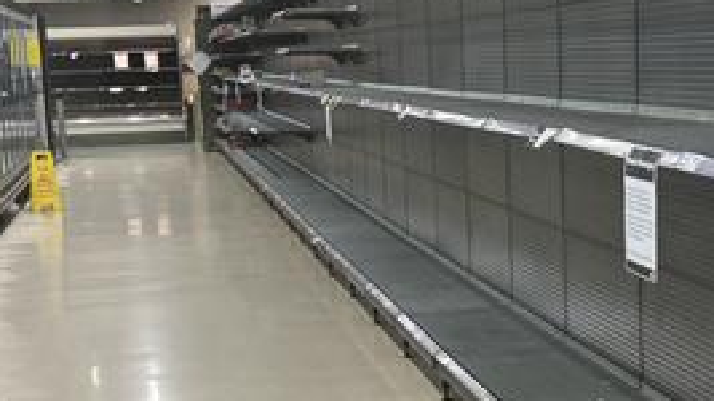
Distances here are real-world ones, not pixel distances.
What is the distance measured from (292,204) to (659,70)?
271 inches

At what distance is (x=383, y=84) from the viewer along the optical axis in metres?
9.59

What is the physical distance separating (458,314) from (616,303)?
4.70 ft

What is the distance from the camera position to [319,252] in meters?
8.73

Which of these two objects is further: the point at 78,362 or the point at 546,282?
the point at 78,362

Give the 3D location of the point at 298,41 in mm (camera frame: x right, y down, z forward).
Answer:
(-695, -1933, 14144)

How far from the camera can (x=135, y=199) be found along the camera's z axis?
14.5 meters

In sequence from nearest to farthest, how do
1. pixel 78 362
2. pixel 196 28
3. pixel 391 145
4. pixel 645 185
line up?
pixel 645 185 → pixel 78 362 → pixel 391 145 → pixel 196 28

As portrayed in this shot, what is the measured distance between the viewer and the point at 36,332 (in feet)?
23.7

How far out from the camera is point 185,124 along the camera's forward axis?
81.4 feet

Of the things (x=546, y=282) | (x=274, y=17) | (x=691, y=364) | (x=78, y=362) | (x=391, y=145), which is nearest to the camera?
(x=691, y=364)

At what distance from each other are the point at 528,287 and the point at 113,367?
88.2 inches

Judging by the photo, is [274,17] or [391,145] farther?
[274,17]

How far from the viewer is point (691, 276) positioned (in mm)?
3842

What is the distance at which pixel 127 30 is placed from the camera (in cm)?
2472

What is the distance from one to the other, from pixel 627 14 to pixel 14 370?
3791 millimetres

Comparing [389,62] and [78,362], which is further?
[389,62]

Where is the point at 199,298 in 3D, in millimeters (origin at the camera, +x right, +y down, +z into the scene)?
(-1063, 667, 7990)

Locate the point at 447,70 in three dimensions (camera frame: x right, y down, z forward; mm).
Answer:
(597, -844, 7465)

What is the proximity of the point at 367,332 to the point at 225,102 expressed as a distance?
15.0 metres

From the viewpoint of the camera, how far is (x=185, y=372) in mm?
6000

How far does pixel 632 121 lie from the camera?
4.03 m

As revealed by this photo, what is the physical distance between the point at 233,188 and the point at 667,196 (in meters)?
11.5
